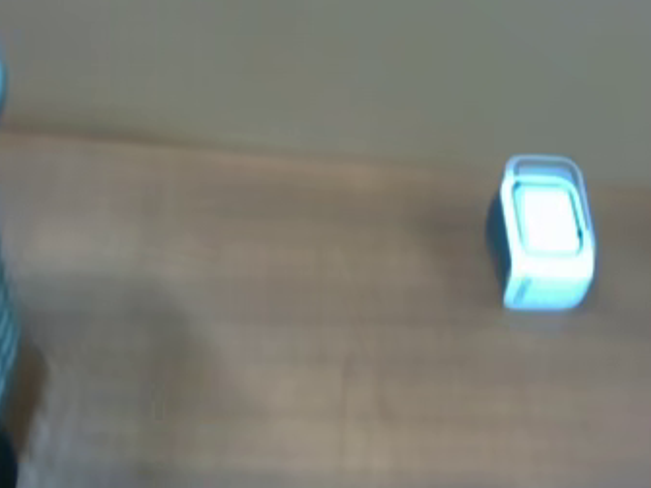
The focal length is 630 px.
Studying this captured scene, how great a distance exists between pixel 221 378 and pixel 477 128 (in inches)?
16.10

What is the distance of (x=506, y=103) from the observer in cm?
70.6

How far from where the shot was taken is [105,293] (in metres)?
0.603

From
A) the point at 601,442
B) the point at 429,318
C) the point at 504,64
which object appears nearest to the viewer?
the point at 601,442

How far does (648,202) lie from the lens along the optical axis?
2.549 feet

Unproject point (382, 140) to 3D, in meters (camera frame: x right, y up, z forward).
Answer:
(0.069, 0.124, 0.747)

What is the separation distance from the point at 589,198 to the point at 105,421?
60.0 centimetres

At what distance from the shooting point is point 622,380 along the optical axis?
603mm

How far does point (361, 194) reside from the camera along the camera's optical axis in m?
0.728

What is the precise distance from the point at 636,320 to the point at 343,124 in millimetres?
384

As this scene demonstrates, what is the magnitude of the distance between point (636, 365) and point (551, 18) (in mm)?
359

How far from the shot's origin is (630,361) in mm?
619

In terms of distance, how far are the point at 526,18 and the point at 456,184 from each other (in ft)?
0.690

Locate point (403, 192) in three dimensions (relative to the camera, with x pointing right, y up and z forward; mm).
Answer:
(93, 61, 739)

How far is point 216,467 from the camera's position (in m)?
0.508

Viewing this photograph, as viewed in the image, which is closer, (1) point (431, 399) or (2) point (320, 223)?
(1) point (431, 399)

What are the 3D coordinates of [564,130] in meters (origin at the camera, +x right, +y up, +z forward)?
(0.284, 0.135, 0.733)

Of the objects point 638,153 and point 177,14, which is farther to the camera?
point 638,153

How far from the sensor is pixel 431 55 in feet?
2.169

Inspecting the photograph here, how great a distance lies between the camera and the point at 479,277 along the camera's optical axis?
0.667 m

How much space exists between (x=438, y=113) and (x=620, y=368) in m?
0.334

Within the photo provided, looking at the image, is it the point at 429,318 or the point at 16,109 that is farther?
the point at 16,109

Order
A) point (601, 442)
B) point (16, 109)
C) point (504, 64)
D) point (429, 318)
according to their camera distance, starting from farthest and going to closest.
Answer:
point (16, 109), point (504, 64), point (429, 318), point (601, 442)
